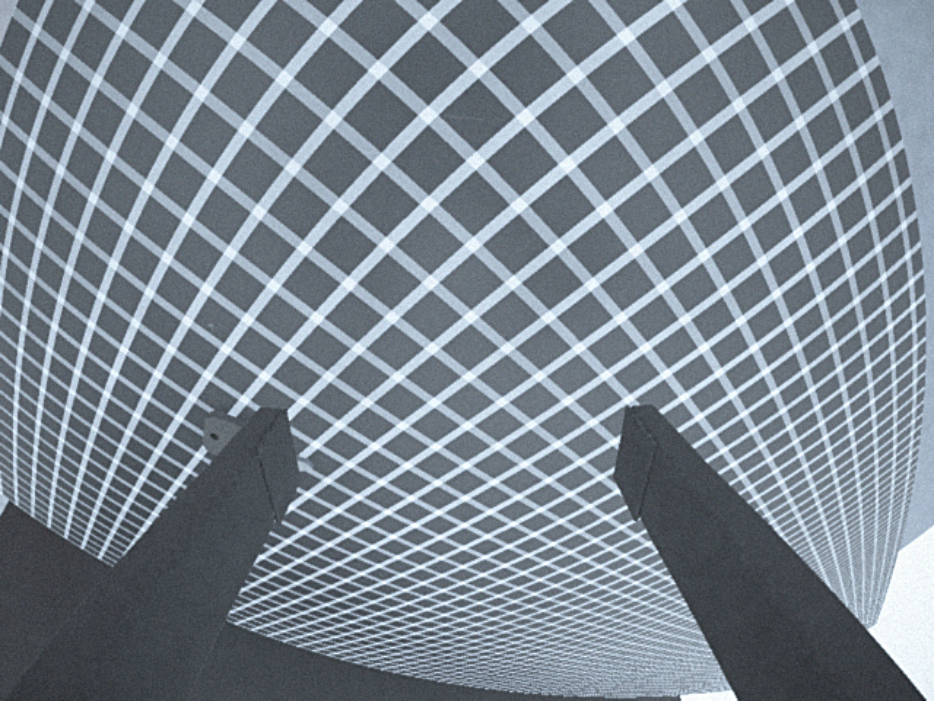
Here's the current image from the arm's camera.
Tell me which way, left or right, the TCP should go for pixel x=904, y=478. right
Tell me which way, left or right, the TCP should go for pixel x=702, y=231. right
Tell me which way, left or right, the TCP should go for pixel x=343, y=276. left
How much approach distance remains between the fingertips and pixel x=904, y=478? approximately 8 centimeters
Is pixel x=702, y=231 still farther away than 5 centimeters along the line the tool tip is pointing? no
